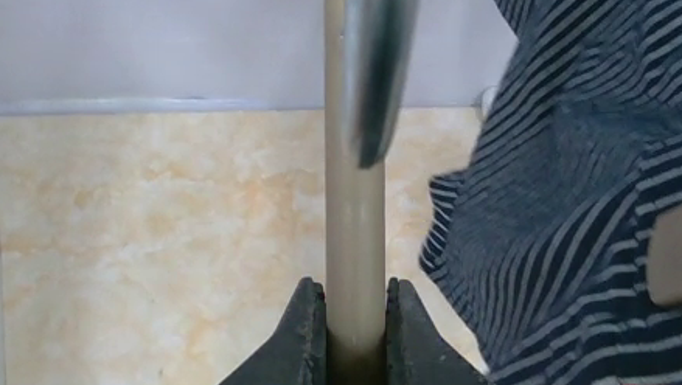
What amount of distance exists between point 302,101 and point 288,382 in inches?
22.60

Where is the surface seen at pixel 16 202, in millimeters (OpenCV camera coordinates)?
(-288, 9, 602)

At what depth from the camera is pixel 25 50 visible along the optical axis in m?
0.580

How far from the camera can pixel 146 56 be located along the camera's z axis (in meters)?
0.596

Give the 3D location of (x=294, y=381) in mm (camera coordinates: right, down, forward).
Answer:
(-6, 26, 93)

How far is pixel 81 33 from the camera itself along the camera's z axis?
56.6cm

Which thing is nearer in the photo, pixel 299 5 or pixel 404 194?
pixel 299 5

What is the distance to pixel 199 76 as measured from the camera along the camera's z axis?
62.1 cm

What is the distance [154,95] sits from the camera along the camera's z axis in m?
0.644

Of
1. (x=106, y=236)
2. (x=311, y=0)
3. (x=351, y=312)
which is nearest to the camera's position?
(x=351, y=312)

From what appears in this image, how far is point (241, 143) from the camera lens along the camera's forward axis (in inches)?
25.06

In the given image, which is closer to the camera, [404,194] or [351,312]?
[351,312]

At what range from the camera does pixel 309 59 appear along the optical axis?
1.971 feet

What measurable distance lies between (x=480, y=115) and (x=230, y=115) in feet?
0.795

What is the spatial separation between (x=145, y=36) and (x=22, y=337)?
0.268m

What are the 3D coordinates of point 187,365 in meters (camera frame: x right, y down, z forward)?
(-0.124, 0.140, 0.542)

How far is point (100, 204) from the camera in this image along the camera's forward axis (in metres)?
0.604

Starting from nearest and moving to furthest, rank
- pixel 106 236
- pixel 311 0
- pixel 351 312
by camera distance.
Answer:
pixel 351 312 → pixel 311 0 → pixel 106 236

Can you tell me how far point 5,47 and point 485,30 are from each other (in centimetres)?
40.7

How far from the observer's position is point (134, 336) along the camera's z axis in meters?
0.551

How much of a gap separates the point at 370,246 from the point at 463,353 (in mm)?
30

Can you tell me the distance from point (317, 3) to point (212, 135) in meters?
0.172

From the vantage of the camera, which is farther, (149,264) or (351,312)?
(149,264)
